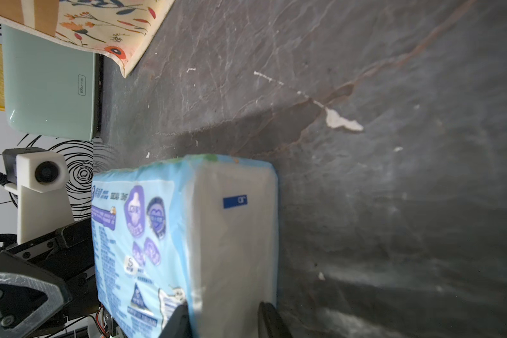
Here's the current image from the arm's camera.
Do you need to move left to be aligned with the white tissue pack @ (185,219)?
Yes.
